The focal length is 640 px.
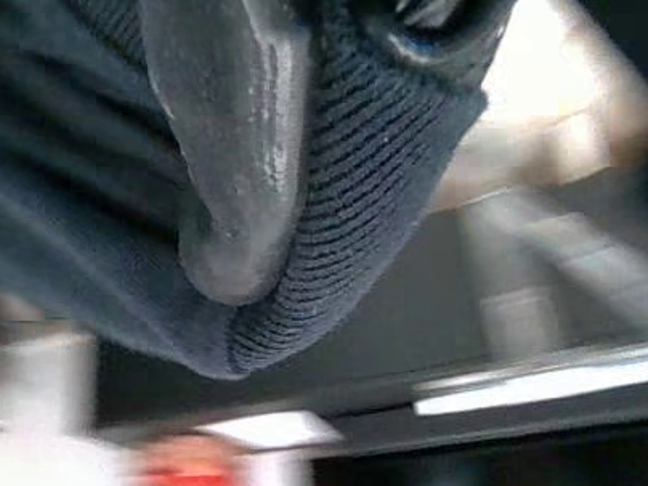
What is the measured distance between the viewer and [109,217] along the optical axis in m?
0.105

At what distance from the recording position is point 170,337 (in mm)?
111

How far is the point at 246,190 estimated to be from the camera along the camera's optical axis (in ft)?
0.212

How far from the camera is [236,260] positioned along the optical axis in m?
0.075

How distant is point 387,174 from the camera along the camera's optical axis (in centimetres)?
6.3

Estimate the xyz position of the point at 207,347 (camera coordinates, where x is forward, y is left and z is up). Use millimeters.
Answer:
(113, 21, -19)

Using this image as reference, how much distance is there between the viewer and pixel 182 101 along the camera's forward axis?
0.200 ft

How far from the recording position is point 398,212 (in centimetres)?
6.7

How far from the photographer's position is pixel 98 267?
106 millimetres

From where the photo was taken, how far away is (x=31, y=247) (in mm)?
116

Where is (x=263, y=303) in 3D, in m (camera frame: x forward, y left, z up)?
(0.090, 0.009, -0.009)

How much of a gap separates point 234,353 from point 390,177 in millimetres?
59

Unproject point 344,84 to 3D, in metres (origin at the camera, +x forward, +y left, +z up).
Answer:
(0.061, -0.002, 0.015)
